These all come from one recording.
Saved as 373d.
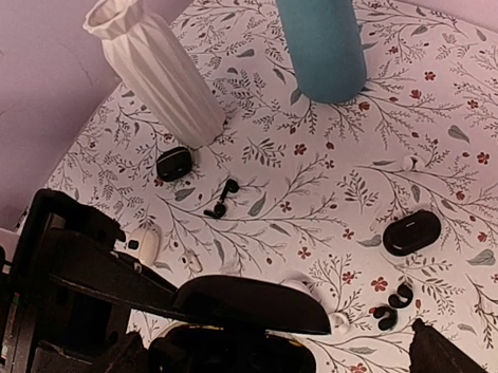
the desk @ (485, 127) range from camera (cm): 39
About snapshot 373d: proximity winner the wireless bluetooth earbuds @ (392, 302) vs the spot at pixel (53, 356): spot at pixel (53, 356)
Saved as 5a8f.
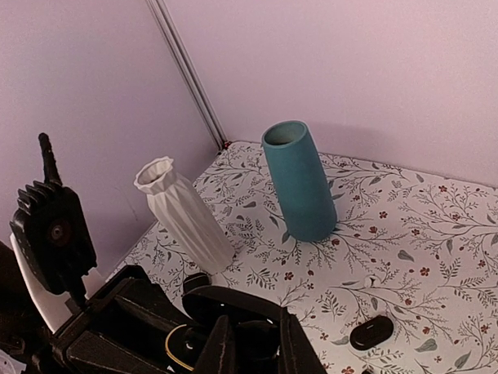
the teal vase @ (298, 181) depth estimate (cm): 41
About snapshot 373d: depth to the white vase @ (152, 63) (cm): 36
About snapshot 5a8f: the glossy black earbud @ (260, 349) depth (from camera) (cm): 8
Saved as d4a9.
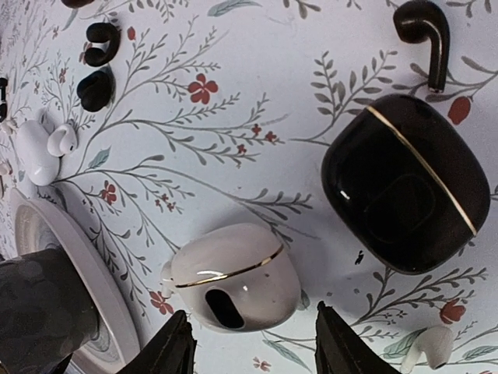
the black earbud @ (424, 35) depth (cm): 6
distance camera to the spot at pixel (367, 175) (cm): 7
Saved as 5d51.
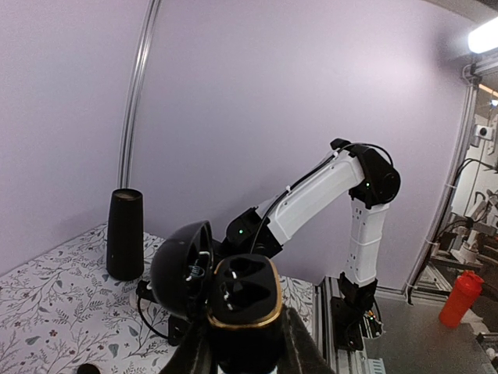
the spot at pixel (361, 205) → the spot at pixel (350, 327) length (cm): 31
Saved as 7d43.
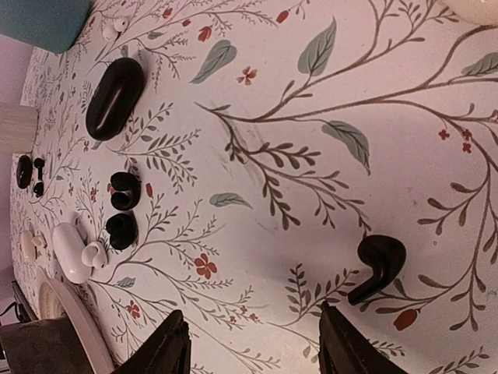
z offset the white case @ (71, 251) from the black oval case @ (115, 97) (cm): 3
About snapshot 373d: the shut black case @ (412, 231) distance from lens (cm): 35
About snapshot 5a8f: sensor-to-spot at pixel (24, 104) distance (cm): 44
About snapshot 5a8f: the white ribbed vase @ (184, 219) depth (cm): 42
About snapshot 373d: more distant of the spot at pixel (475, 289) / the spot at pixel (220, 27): spot at pixel (220, 27)
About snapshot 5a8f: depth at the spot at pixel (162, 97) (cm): 71
